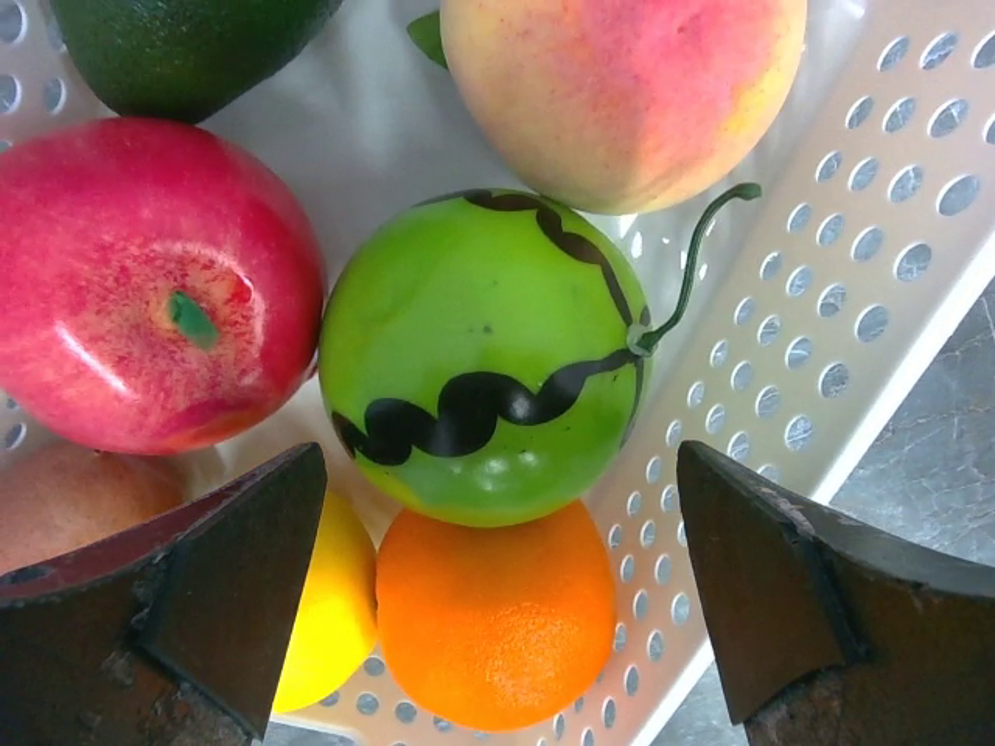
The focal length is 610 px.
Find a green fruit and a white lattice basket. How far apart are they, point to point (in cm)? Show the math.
Green fruit: at (485, 350), depth ≈ 11.3 cm
White lattice basket: at (837, 280), depth ≈ 14.6 cm
Difference across the image ≈ 8.6 cm
Depth difference = 14.6 - 11.3 = 3.3 cm
Total distance = sqrt(difference across the image^2 + depth difference^2) = sqrt(8.6^2 + 3.3^2) = 9.2 cm
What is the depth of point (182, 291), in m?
0.12
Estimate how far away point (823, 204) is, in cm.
15.7
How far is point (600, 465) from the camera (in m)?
0.13
